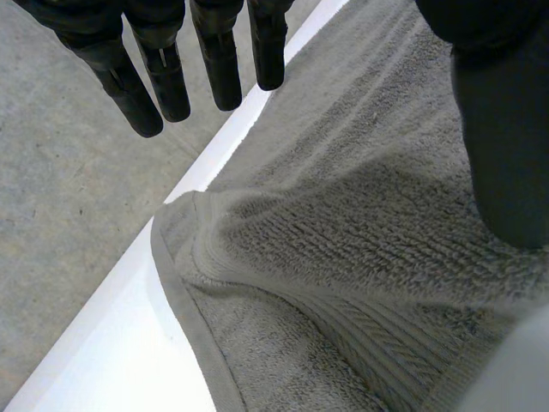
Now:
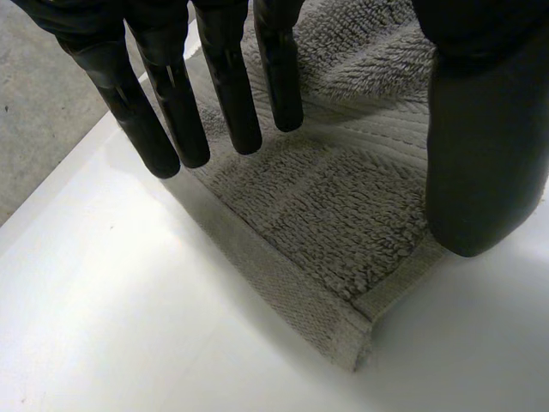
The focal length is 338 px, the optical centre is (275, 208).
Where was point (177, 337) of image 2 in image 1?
out of view
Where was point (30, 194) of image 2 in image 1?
[99, 284]
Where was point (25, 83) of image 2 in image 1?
[96, 188]
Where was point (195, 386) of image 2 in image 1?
out of view
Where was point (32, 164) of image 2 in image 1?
[100, 257]
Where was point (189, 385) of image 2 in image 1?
out of view
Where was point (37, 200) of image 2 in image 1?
[105, 293]
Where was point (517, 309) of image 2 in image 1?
out of view
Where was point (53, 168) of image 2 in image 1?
[118, 259]
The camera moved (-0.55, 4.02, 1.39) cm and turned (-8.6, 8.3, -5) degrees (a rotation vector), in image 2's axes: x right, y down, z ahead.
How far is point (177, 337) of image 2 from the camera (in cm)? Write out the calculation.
Match in image 1: out of view, so can't triangulate
Depth ≈ 17.6 cm
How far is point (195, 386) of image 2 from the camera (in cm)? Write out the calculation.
Match in image 1: out of view, so can't triangulate
Depth ≈ 15.4 cm
